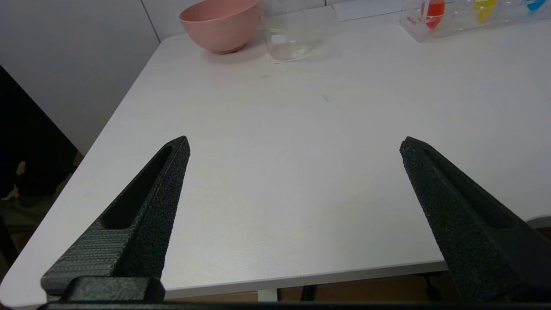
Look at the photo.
The camera's distance to pixel (361, 164) comes out to 27.4 centimetres.
The distance separating pixel (370, 133) and pixel (91, 214) is roughly 31.1 centimetres.
Taking depth into account, pixel (128, 119) and pixel (380, 263) are 38.1 centimetres apart.
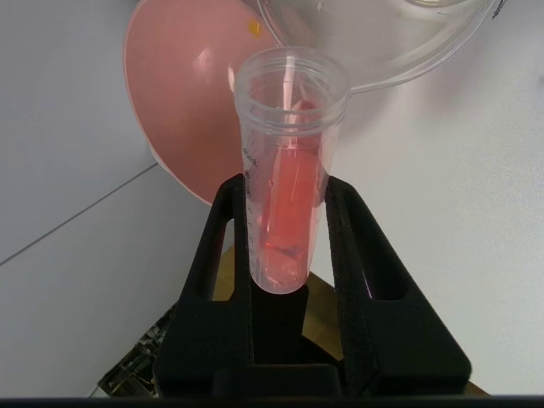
The camera's distance to pixel (511, 381) comes out to 31.1 centimetres.
The distance separating pixel (173, 151) and pixel (511, 381) is roughly 33.6 centimetres.
Taking depth into account, pixel (264, 33) and pixel (101, 241) are 31.9 centimetres apart.
